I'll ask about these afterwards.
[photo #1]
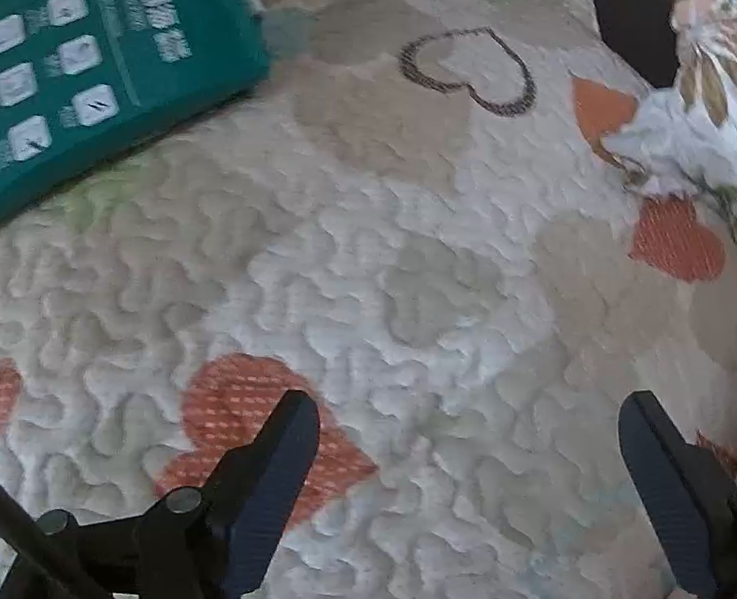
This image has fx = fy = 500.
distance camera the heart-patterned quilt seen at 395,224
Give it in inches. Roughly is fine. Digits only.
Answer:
10
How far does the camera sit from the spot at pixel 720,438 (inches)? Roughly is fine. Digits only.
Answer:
9
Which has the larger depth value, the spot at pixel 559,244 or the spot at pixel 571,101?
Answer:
spot at pixel 571,101
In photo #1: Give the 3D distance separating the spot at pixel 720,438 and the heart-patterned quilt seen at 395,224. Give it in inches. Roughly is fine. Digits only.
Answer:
9
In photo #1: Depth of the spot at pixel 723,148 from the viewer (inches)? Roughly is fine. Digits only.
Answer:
12
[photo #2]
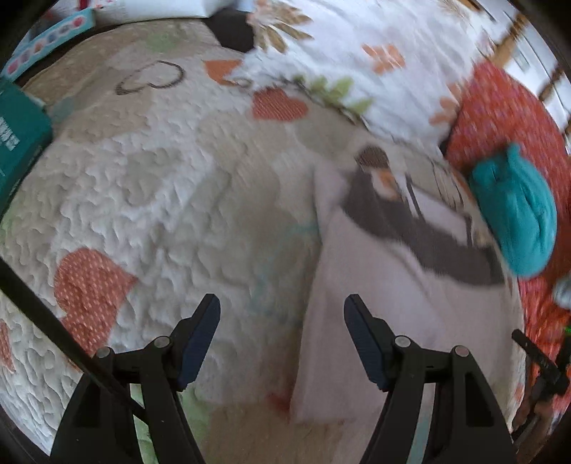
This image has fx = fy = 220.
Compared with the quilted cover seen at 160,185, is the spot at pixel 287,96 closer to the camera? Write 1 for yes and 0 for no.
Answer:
0
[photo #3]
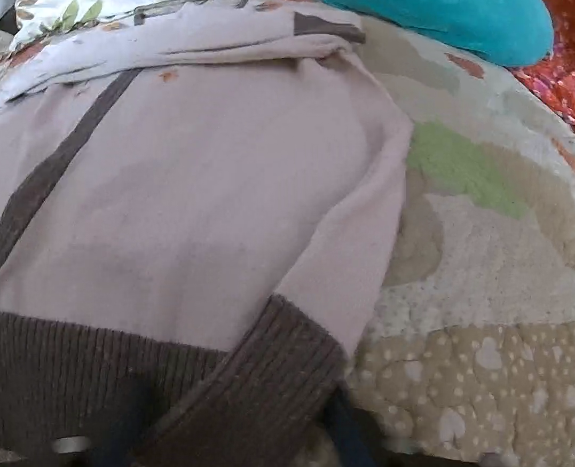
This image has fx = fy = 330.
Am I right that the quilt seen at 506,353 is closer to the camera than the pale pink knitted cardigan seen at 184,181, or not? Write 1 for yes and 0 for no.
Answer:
1
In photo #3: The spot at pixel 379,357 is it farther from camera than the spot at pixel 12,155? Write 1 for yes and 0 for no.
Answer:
0
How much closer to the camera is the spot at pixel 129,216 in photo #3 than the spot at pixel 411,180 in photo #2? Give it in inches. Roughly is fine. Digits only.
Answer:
6
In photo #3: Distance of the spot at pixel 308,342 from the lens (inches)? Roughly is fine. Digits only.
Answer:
4
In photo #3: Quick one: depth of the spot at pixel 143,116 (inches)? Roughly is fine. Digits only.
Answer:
8
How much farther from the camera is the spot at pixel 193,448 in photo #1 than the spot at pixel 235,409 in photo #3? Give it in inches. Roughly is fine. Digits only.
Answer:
4
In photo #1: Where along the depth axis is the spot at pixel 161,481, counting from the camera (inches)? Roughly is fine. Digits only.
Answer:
7
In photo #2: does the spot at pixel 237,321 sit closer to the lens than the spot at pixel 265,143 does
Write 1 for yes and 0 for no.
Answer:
1
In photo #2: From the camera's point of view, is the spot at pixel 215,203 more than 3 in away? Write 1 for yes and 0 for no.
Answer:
1
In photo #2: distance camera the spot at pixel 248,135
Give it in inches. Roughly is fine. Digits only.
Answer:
9
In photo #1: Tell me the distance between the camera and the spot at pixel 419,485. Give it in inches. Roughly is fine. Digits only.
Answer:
8
